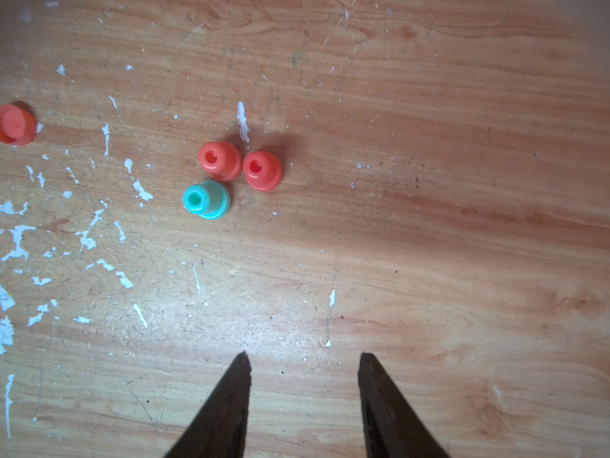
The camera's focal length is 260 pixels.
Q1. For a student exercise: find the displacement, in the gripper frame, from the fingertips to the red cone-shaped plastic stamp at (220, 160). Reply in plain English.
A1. It's 5.4 cm left, 4.9 cm up and 9.3 cm forward.

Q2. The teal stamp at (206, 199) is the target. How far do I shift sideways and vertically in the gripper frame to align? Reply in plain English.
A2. To line the gripper up with the teal stamp at (206, 199) in its own frame, it should move 6.3 cm left and 2.9 cm up.

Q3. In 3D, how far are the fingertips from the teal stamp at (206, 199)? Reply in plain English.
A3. Estimated at 11.0 cm.

